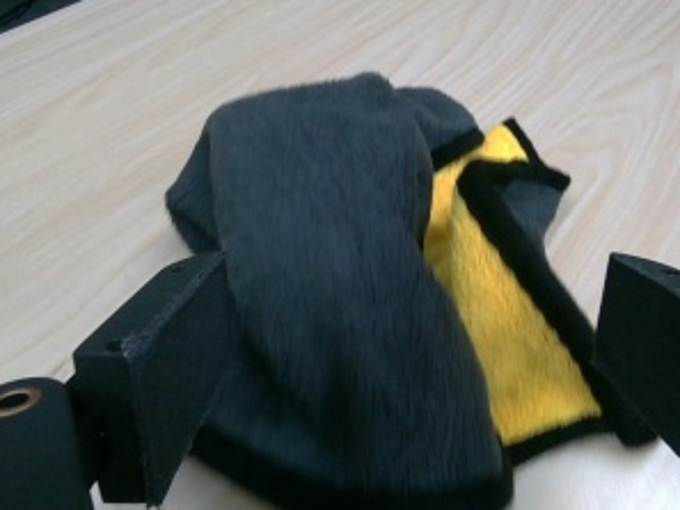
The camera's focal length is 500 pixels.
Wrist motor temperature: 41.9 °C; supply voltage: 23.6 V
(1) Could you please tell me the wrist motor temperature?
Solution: 41.9 °C
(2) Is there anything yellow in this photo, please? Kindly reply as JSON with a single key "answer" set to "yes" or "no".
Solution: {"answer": "yes"}
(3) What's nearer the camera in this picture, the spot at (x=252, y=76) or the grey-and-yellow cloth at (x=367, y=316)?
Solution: the grey-and-yellow cloth at (x=367, y=316)
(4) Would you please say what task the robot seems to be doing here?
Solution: The gripper seems to be getting ready to pick up or handle a cloth.
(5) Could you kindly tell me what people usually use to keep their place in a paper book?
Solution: A bookmark
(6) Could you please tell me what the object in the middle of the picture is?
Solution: It is a soft, crumpled cloth.
